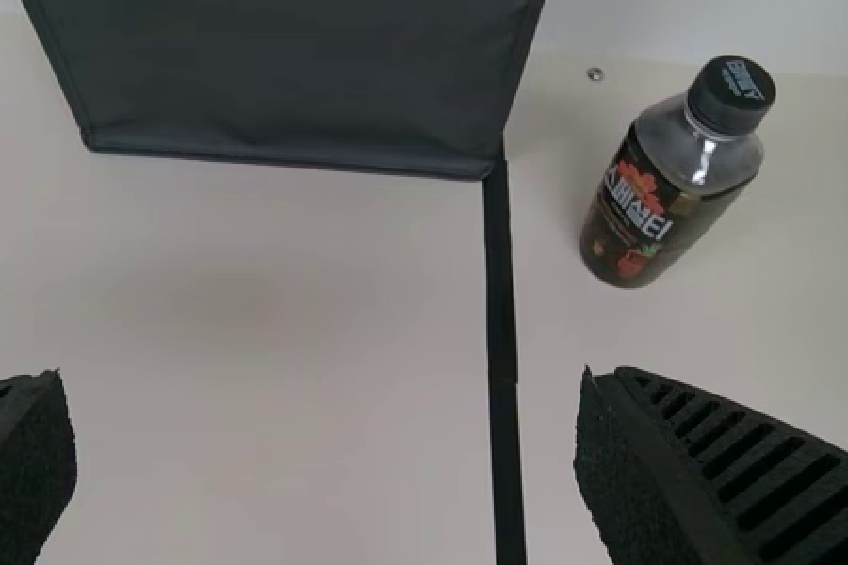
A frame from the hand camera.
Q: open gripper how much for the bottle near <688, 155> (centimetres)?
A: About 7.0 centimetres across.
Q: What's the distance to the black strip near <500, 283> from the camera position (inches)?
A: It's roughly 19.8 inches from the lens.
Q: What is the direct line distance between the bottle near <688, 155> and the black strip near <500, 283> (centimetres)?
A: Best guess: 14.9 centimetres.
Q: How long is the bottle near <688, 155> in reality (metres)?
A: 0.163 metres, roughly.
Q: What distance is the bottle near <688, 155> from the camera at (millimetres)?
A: 395 millimetres or so.
